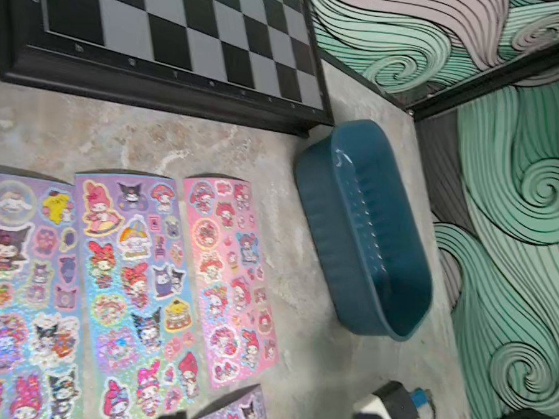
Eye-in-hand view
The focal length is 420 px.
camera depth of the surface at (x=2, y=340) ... 24.4 centimetres.
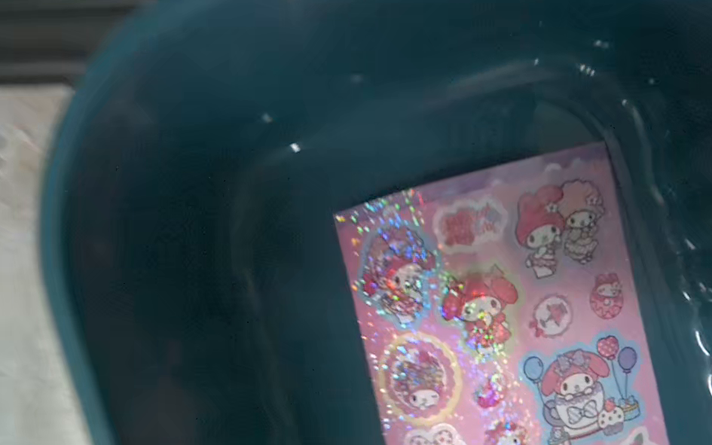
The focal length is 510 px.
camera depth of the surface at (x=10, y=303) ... 18.0 centimetres.
